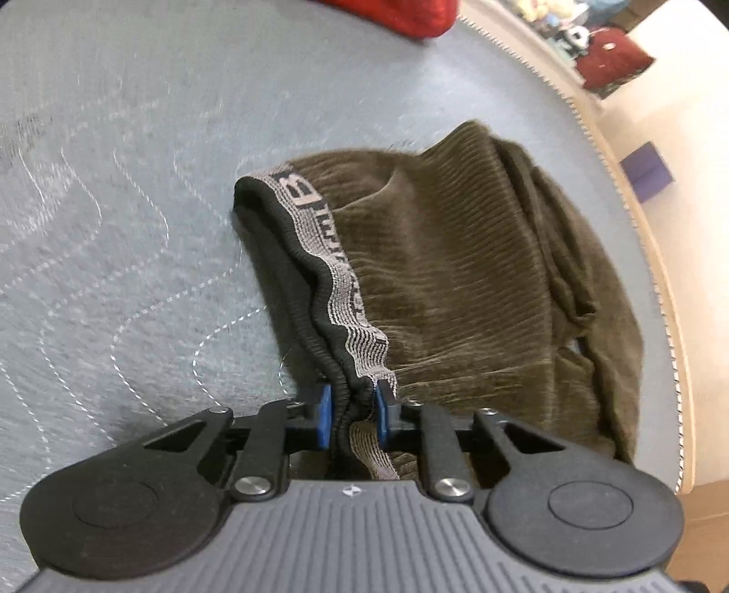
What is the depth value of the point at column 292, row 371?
20.7 cm
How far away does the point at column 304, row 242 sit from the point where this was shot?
19.6 cm
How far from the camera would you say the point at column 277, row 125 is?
26.7 cm
